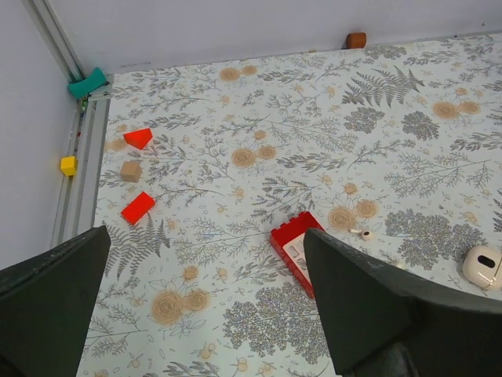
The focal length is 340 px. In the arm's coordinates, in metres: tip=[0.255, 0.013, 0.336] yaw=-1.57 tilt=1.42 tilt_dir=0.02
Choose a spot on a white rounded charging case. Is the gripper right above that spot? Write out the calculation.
White rounded charging case: pixel (485, 265)
Where the gripper would land: (231, 338)
Offset right in the image ~ 0.321 m
Offset up in the image ~ 0.077 m
Image right, in the arm's axes = (cos(yaw), sin(yaw)) = (cos(-1.57), sin(-1.57)) = (0.001, -1.000)
Image up, in the arm's axes = (-sin(yaw), cos(yaw)) = (1.000, 0.001)
Move = offset right * image right + offset up * image up = 0.321 * (0.001, -1.000) + 0.077 * (1.000, 0.001) = (0.077, -0.321) m
Target = tip + move = (0.255, 0.013) + (0.077, -0.321) = (0.332, -0.308) m
Distance to move = sqrt(0.077**2 + (-0.321)**2) = 0.330 m
Lined up (within 0.02 m)? 0.330 >= 0.02, so no
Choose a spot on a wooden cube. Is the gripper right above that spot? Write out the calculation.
Wooden cube: pixel (130, 170)
Where the gripper would land: (231, 338)
Offset right in the image ~ -0.161 m
Offset up in the image ~ 0.261 m
Image right, in the arm's axes = (cos(yaw), sin(yaw)) = (cos(-1.57), sin(-1.57)) = (0.001, -1.000)
Image up, in the arm's axes = (-sin(yaw), cos(yaw)) = (1.000, 0.001)
Move = offset right * image right + offset up * image up = -0.161 * (0.001, -1.000) + 0.261 * (1.000, 0.001) = (0.261, 0.161) m
Target = tip + move = (0.255, 0.013) + (0.261, 0.161) = (0.516, 0.174) m
Distance to move = sqrt(0.261**2 + 0.161**2) = 0.307 m
Lined up (within 0.02 m)? 0.307 >= 0.02, so no
